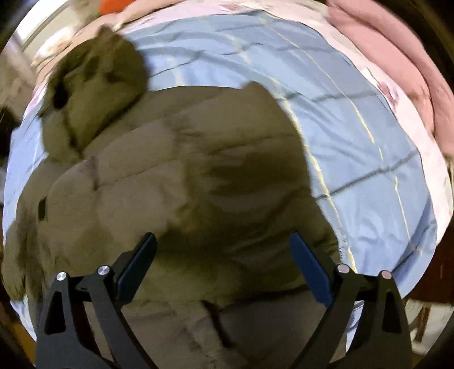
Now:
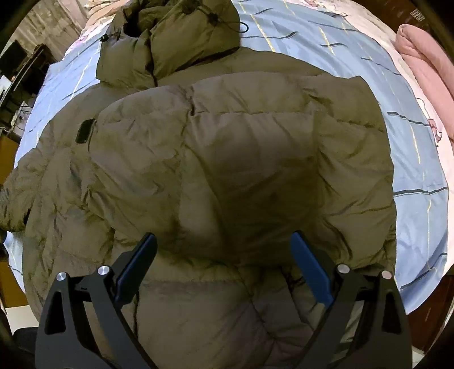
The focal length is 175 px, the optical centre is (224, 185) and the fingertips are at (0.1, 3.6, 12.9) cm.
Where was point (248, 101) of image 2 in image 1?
[133, 163]
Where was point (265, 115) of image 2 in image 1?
[145, 175]
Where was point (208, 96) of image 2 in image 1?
[106, 166]
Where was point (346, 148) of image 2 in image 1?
[223, 180]
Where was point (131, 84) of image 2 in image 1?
[66, 159]
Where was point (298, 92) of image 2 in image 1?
[172, 135]
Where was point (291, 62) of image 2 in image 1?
[189, 92]
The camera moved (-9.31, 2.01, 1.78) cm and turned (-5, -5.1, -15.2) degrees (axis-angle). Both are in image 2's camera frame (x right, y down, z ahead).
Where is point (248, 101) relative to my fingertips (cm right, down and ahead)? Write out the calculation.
Match in image 1: (133, 163)
Lens distortion: too large to triangulate
Depth: about 15.0 cm
Right of the camera: about 2.3 cm
Down from the camera: about -7.9 cm
From the fingertips = (right, down, depth) - fingertips = (2.3, -7.9, 15.0) - (0.1, 3.6, 12.9) = (2.2, -11.5, 2.1) cm
Would closing now pinch that exact spot? no
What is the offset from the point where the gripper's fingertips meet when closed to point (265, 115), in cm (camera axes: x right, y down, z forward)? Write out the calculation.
Match in image 1: (145, 175)
Lens distortion: too large to triangulate
Depth: about 14.5 cm
Right of the camera: about 3.7 cm
Down from the camera: about -6.3 cm
From the fingertips = (right, down, depth) - fingertips = (3.7, -6.3, 14.5) - (0.1, 3.6, 12.9) = (3.6, -9.9, 1.6) cm
Would closing now pinch that exact spot? no
